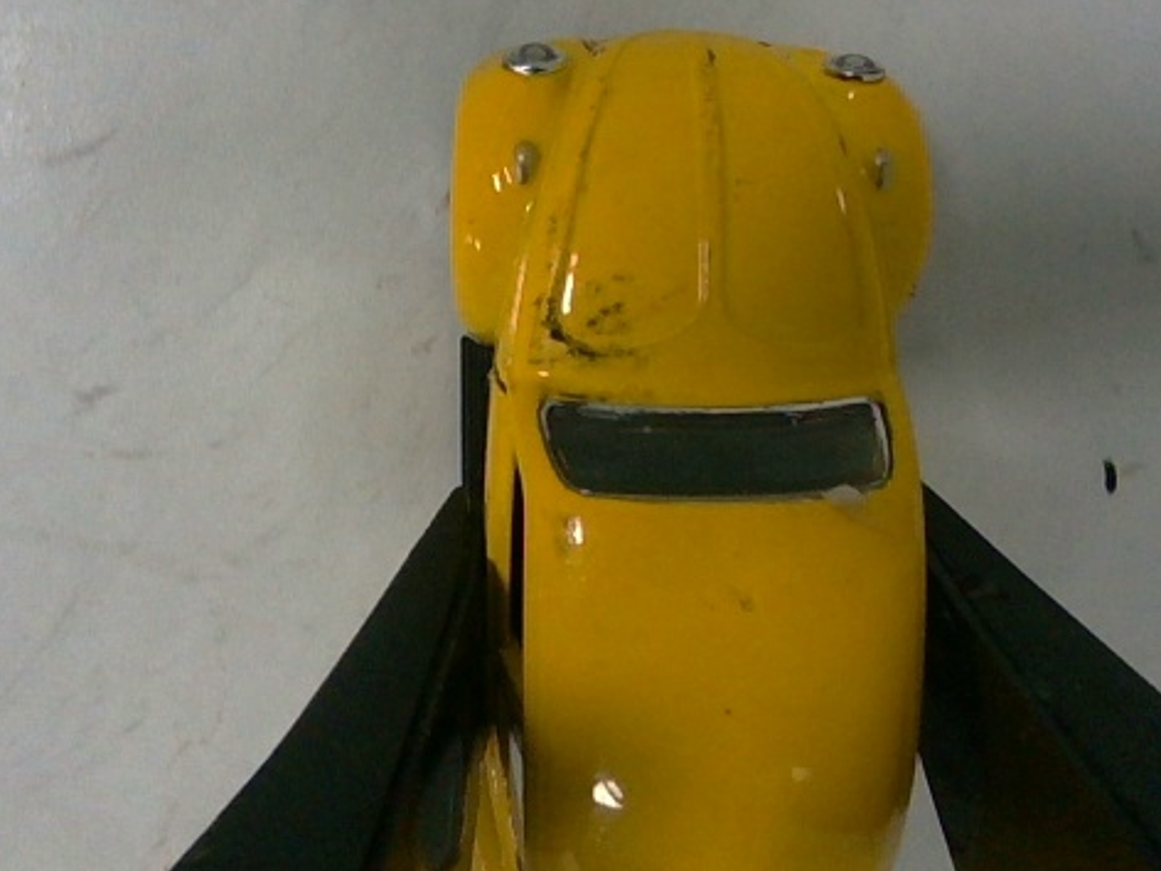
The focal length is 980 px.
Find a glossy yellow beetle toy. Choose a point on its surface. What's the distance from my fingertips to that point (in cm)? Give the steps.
Where the fingertips would meet: pixel (633, 514), depth ≈ 10.0 cm
Glossy yellow beetle toy: pixel (699, 431), depth ≈ 8.0 cm
Ahead = object depth - fingertip depth = 8.0 - 10.0 = -2.0 cm
Right of the fingertips ≈ 0.4 cm
Down from the fingertips ≈ -1.1 cm
Distance = sqrt(ahead^2 + right^2 + down^2) = sqrt((-2.0)^2 + 0.4^2 + (-1.1)^2) = 2.3 cm
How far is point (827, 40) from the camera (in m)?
0.11
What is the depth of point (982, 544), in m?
0.08
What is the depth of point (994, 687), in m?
0.07
